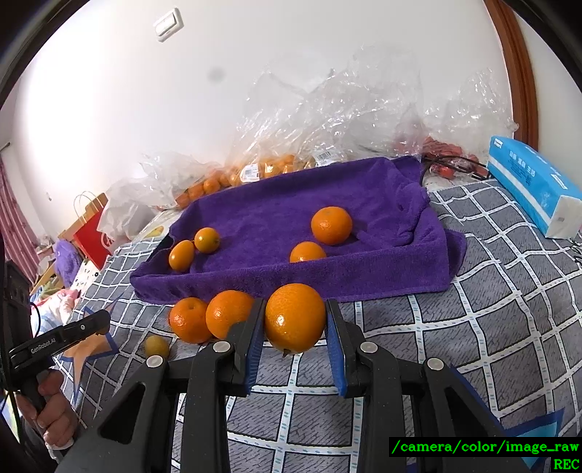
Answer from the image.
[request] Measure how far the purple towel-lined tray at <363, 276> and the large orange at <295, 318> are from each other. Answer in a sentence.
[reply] The distance separating the purple towel-lined tray at <363, 276> and the large orange at <295, 318> is roughly 7.7 cm.
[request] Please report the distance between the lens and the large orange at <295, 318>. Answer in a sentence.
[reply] The depth of the large orange at <295, 318> is 9.7 cm.
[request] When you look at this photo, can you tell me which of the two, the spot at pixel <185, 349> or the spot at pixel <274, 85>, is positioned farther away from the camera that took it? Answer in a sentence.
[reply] Of the pair the spot at pixel <185, 349> and the spot at pixel <274, 85>, the one farther out is the spot at pixel <274, 85>.
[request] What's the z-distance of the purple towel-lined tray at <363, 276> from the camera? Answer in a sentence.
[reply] The camera is separated from the purple towel-lined tray at <363, 276> by 15.5 cm.
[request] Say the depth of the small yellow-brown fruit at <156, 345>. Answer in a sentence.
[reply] The z-distance from the camera to the small yellow-brown fruit at <156, 345> is 15.9 cm.
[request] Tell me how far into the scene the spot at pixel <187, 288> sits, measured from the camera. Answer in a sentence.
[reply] The image puts the spot at pixel <187, 288> at a depth of 19.3 cm.
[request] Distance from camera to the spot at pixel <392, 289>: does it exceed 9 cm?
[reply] yes
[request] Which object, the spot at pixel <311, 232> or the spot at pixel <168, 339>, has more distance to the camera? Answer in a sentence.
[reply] Between the spot at pixel <168, 339> and the spot at pixel <311, 232>, the one that lies farther from the camera is the spot at pixel <311, 232>.
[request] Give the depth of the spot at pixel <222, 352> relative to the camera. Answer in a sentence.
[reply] In this image, the depth of the spot at pixel <222, 352> is roughly 7.4 cm.
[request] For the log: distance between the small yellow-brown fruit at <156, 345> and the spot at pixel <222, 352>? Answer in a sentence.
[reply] Measured in 3D, the distance from the small yellow-brown fruit at <156, 345> to the spot at pixel <222, 352> is 13.9 cm.
